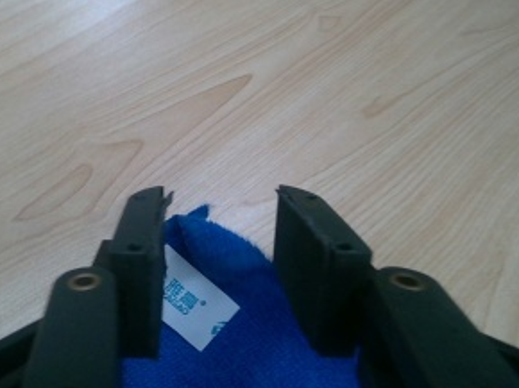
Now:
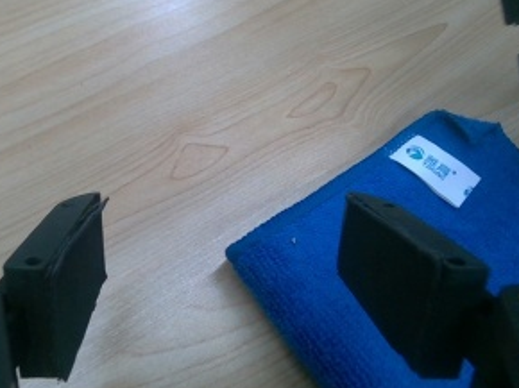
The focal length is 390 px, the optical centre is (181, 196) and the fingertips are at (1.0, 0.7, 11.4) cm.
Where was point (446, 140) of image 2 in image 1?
[199, 254]
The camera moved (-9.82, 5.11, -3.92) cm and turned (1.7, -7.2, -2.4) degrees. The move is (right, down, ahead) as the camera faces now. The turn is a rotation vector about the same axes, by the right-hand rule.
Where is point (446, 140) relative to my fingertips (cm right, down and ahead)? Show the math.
Same point in image 1: (199, 254)
Lens distortion: small
Corrected for the turn = (199, 254) rotated by (-1.7, 7.2, 2.4) degrees = (246, 269)
Shift in x = 246 - 446 = -200 px
Pixels from centre = 246 - 181 = 65 px
Depth = (focal length · move right - pixels from centre · move ahead) / shift = (390 · (-9.82) - 65 · (-3.92)) / (-200) = (-3829.8 - (-254.8)) / (-200) = -3575 / (-200) = 17.9 cm
Right of the camera = (x - centre x) · depth / focal length = (446 - 181) · 17.9 / 390 = 12.2 cm
Down from the camera = (y - centre y) · depth / focal length = (140 - 196) · 17.9 / 390 = -2.6 cm
From the fingertips = (right, down, depth) - fingertips = (12.2, -2.6, 17.9) - (1.0, 0.7, 11.4) = (11.2, -3.3, 6.5) cm
Would the fingertips close on that exact spot? no
